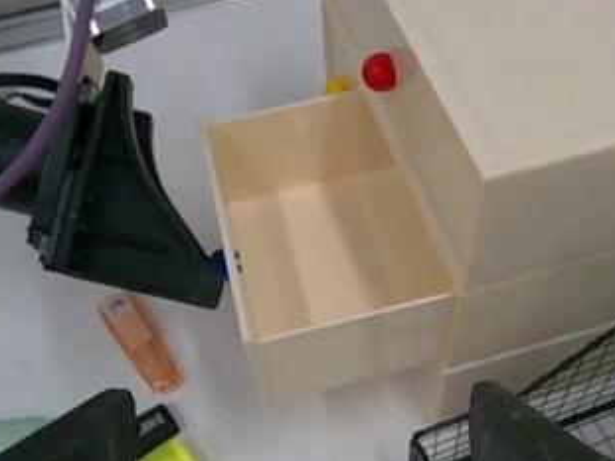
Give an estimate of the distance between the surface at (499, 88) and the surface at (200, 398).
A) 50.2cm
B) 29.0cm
B
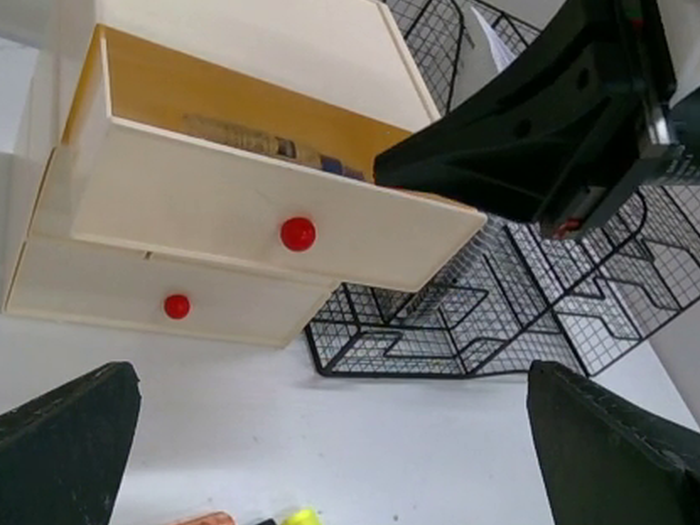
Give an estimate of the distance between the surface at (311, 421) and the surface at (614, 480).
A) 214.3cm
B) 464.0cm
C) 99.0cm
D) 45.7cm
D
